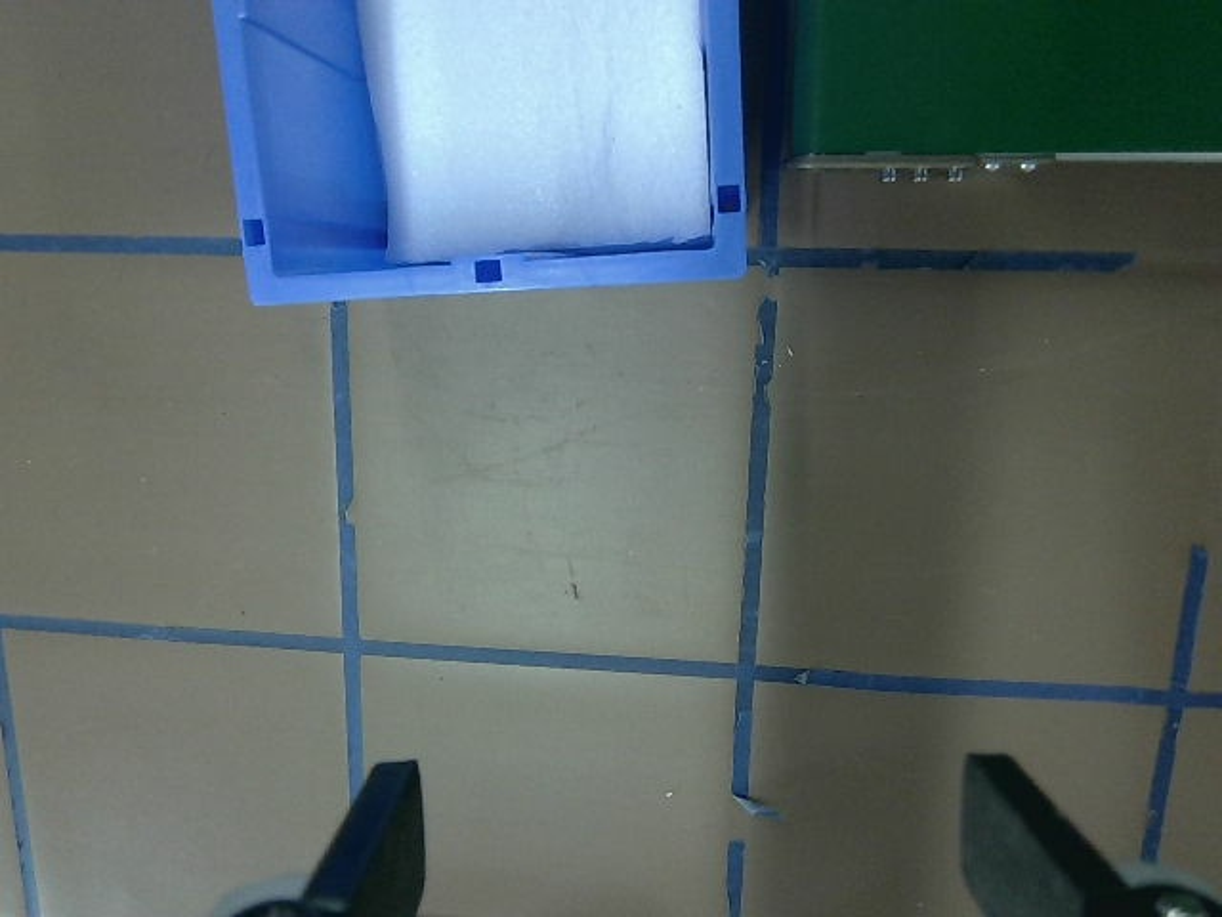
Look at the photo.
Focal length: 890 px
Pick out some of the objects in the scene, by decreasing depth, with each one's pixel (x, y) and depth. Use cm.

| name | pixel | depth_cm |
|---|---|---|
| white foam sheet | [505, 125] | 44.0 |
| blue plastic bin | [304, 138] | 38.7 |
| green box | [896, 77] | 38.0 |

